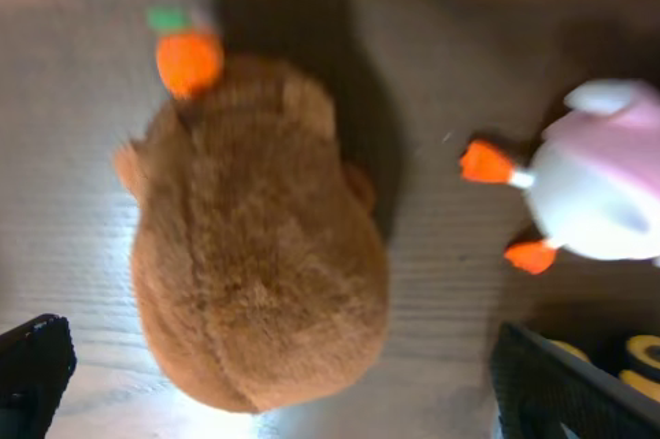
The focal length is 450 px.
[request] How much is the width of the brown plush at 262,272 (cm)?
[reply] Around 7.2 cm
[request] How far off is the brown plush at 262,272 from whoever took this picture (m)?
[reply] Around 0.115 m
